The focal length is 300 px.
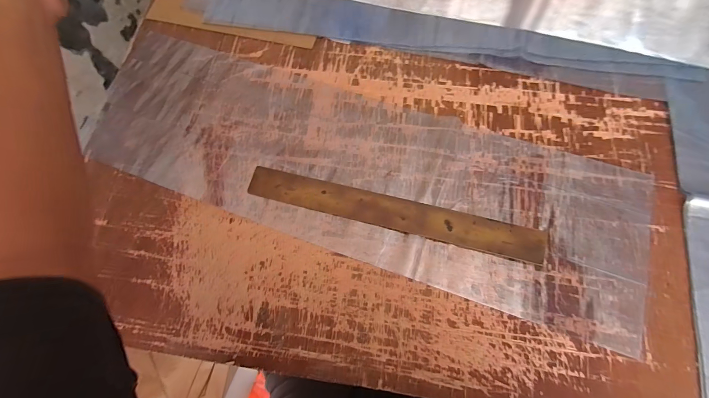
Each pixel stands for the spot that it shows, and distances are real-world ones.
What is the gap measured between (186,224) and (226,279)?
111 mm

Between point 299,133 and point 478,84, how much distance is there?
0.321 metres

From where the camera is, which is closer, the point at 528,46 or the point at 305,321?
the point at 305,321

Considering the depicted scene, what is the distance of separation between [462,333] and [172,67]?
0.669 m

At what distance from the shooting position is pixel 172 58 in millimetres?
565

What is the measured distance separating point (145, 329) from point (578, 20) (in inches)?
27.17

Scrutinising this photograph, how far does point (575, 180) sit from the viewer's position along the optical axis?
45.7cm

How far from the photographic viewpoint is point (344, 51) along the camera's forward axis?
553 mm

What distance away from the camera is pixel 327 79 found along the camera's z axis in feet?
1.759

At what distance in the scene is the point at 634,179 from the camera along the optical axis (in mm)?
452

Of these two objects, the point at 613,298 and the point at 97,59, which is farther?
the point at 97,59

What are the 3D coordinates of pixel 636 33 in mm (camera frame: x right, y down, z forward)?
(318, -186, 335)

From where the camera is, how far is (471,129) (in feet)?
1.607

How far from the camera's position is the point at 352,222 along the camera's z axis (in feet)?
1.477

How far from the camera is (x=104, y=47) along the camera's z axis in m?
0.894

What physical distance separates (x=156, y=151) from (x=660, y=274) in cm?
78.1

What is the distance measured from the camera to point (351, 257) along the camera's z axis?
436 mm

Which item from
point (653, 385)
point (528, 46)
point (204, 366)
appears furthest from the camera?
point (204, 366)

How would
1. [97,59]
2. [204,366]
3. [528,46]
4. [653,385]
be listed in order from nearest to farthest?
[653,385] → [528,46] → [97,59] → [204,366]

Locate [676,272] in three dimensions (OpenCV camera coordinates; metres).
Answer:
(0.443, 0.101, 0.410)

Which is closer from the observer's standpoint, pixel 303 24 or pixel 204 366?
pixel 303 24

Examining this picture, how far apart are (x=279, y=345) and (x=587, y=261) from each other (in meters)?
0.444

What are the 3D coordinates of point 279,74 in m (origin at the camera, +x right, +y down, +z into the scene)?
(-0.136, -0.226, 0.540)
